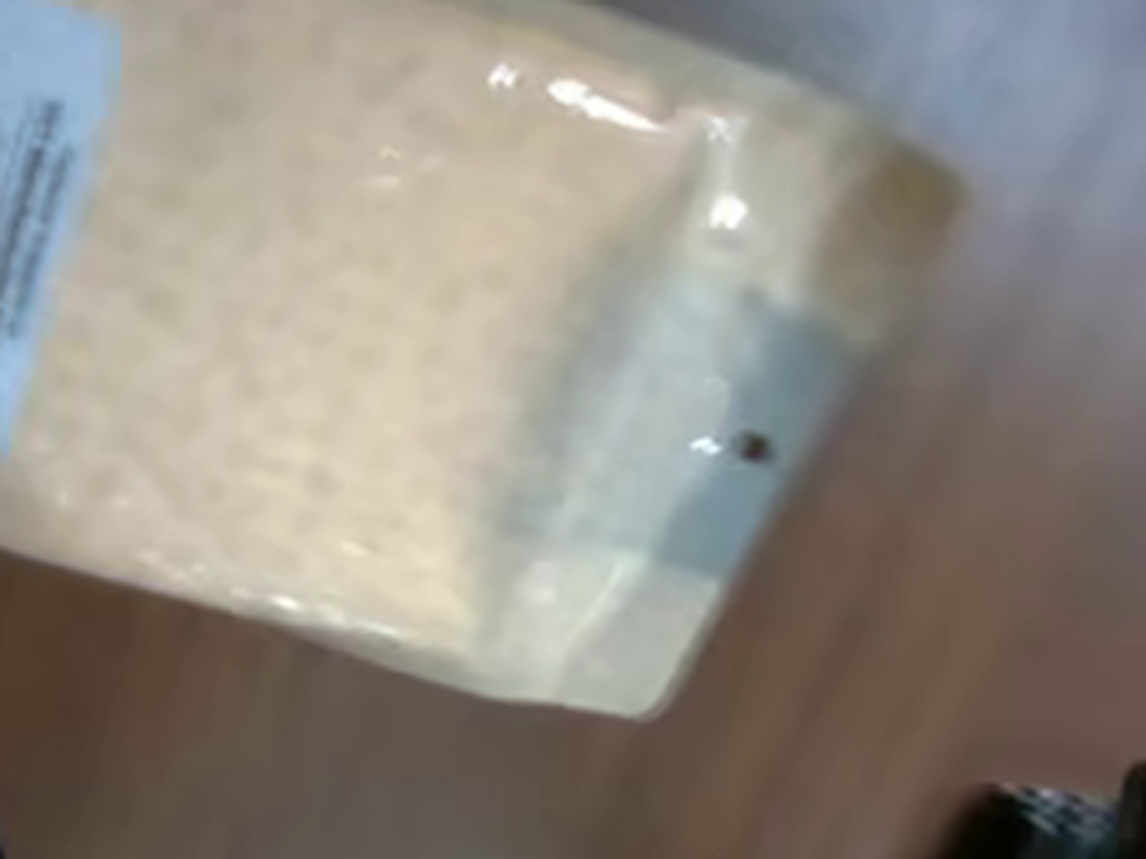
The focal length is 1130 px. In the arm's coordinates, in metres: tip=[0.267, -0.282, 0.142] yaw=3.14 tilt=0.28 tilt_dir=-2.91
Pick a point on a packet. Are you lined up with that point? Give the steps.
Packet: at (275, 275)
Spot straight below the gripper: (364, 340)
Gap right in the image ≈ -0.015 m
Gap up in the image ≈ 0.015 m
Image right, in the arm's axes = (cos(yaw), sin(yaw)) = (cos(3.14), sin(3.14)) = (-1.000, 0.002)
Image up, in the arm's axes = (-sin(yaw), cos(yaw)) = (-0.002, -1.000)
Move = gap right × image right + gap up × image up = -0.015 × (-1.000, 0.002) + 0.015 × (-0.002, -1.000) = (0.015, -0.015) m
New position = tip + move = (0.267, -0.282) + (0.015, -0.015) = (0.282, -0.297) m
Distance to move = √(0.015² + (-0.015)²) = 0.021 m
Lined up (within 0.02 m)? 0.021 ≥ 0.02, so no
